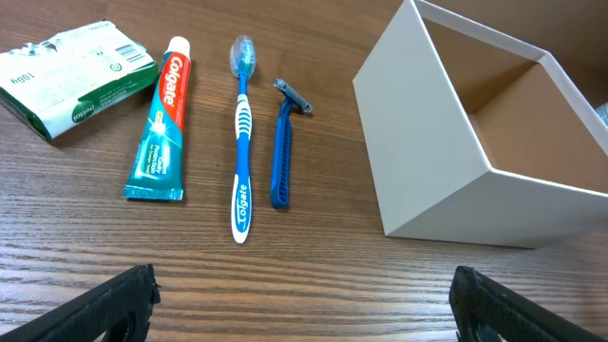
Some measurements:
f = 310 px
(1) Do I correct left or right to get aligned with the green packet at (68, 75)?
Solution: left
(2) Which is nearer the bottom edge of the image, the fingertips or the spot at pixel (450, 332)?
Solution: the spot at pixel (450, 332)
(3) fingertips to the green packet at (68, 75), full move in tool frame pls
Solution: 0.146 m left / 0.043 m up / 0.125 m forward
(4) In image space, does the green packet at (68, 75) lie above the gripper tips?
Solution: yes
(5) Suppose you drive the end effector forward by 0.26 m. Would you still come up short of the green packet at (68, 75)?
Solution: no
